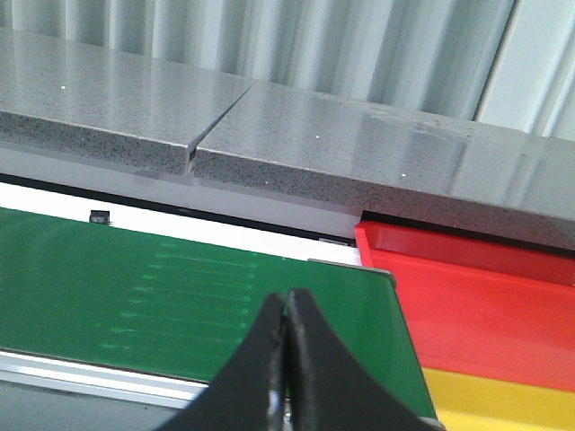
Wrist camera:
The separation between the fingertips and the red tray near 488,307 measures 44 centimetres.
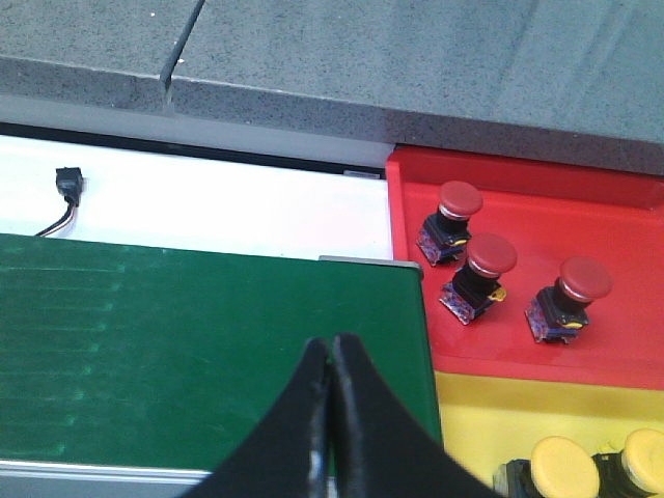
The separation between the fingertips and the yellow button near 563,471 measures 23 centimetres.
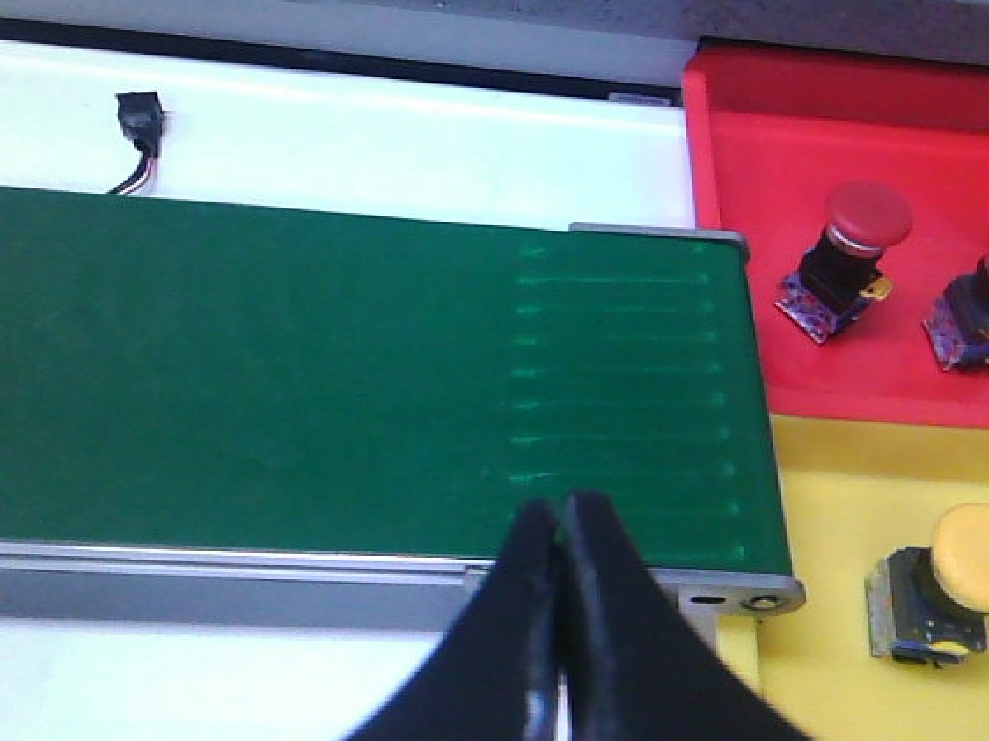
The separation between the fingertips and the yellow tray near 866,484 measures 30 centimetres.
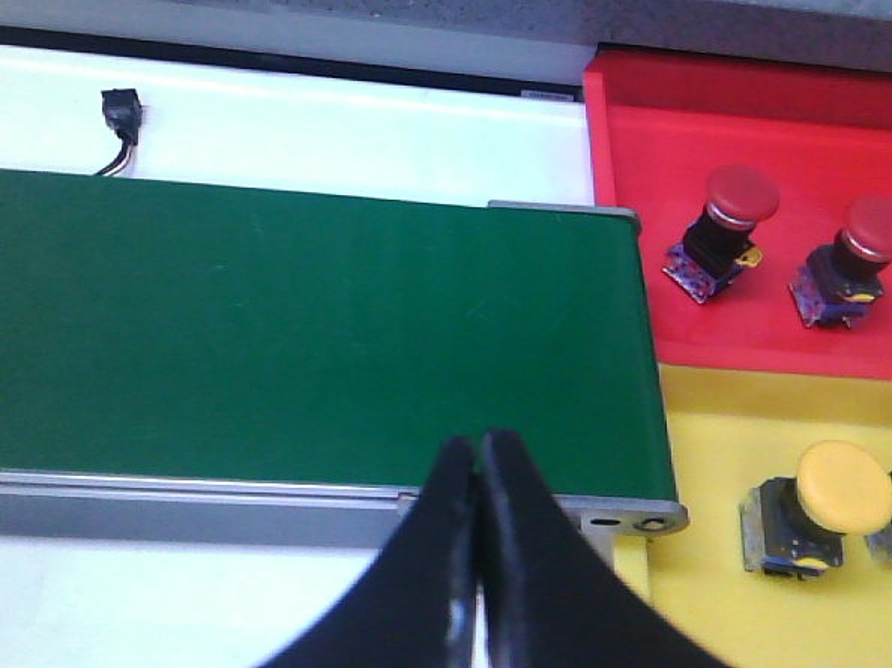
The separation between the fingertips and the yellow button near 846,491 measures 22 centimetres.
